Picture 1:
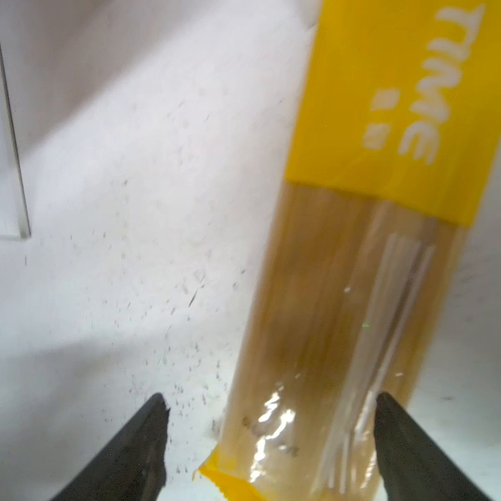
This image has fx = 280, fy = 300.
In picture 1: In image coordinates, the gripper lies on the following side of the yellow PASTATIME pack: left.
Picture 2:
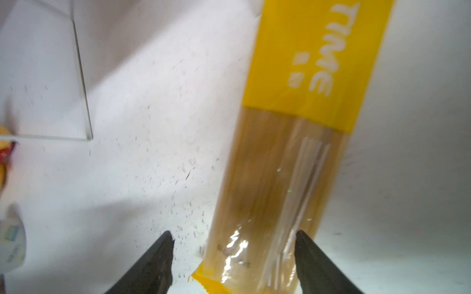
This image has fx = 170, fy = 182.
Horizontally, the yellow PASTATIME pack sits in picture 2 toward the right.
